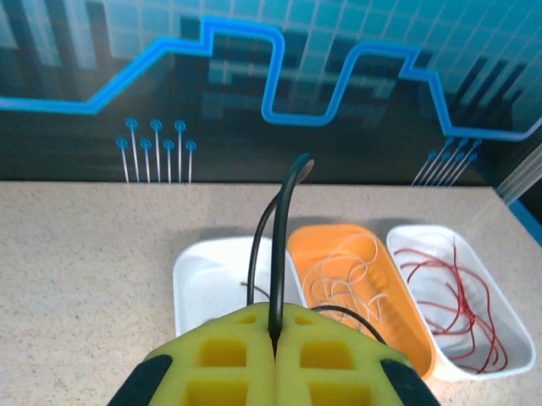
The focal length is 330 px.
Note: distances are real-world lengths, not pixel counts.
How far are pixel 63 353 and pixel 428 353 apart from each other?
0.455 m

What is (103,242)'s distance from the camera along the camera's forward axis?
50.1cm

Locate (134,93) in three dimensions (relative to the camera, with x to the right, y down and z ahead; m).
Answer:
(-0.199, -0.159, 0.477)

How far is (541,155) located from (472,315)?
0.454m

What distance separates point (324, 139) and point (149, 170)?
32.2 centimetres

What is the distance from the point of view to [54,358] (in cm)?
38.8

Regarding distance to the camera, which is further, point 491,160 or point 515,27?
point 491,160

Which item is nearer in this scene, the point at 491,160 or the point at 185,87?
the point at 185,87

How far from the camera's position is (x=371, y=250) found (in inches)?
21.38

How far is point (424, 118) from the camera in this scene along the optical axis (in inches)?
24.37

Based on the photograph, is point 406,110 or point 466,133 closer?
point 406,110

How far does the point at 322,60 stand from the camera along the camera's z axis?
0.495m

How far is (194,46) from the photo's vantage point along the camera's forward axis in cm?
44.6

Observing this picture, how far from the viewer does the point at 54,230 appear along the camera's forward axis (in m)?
0.498

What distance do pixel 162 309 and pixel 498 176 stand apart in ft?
2.668

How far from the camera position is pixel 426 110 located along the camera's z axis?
60.6cm

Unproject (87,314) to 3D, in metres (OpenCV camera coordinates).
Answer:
(-0.240, 0.147, 0.428)

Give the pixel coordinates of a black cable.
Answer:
(284,212)
